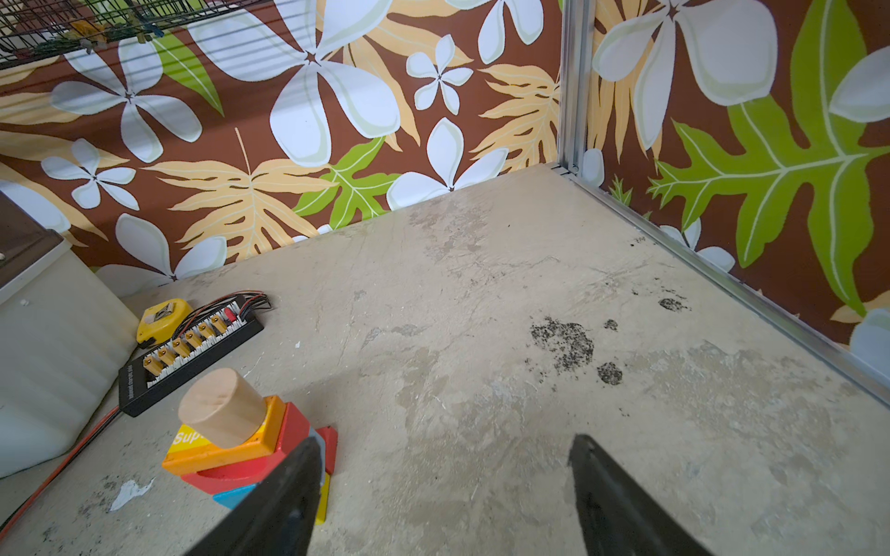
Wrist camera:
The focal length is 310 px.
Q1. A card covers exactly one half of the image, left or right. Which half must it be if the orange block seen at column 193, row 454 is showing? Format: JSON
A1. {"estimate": "right"}

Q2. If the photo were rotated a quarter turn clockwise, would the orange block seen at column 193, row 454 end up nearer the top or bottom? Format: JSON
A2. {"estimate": "top"}

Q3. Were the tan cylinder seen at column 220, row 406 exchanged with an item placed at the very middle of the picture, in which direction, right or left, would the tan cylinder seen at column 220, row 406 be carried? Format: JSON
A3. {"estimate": "right"}

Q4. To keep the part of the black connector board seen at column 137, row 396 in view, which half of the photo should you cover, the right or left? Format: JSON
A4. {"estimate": "right"}

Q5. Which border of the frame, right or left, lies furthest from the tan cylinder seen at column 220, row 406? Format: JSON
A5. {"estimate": "right"}

